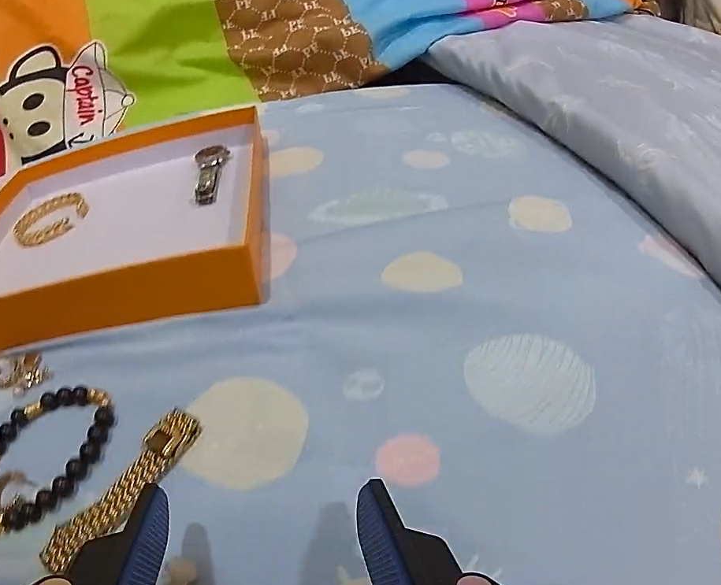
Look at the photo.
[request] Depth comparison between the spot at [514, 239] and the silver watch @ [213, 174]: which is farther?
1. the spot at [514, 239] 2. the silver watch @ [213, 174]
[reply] 2.
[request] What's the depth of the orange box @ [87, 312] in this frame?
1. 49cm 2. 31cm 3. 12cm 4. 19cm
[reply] 4.
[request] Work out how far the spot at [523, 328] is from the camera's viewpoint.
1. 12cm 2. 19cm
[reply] 2.
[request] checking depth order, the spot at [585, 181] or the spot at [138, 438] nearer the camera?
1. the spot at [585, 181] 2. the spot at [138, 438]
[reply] 2.
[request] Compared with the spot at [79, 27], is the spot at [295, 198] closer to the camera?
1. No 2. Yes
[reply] 2.
